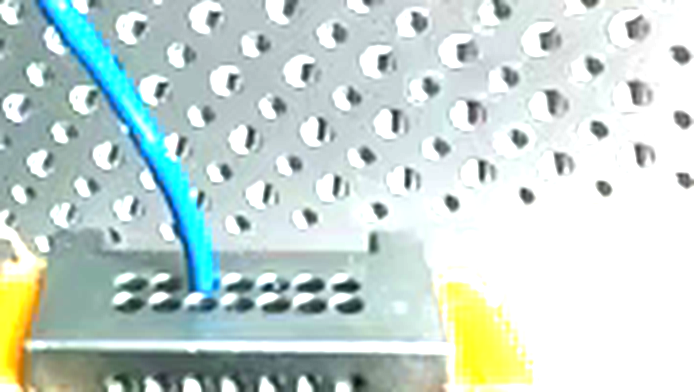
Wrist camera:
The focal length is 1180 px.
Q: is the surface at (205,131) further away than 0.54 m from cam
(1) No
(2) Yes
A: 1
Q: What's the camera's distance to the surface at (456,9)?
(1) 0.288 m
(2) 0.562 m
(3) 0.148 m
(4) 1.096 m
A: 1
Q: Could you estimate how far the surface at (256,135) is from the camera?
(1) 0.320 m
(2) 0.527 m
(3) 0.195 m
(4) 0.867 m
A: 1
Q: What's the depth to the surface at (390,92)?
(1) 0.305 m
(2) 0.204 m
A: 1
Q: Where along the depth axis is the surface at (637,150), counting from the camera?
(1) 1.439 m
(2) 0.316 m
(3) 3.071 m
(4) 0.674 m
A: 2
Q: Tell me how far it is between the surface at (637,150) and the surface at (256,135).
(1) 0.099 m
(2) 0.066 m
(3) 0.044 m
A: 1
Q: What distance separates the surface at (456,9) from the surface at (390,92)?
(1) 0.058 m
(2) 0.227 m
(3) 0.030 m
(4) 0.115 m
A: 3
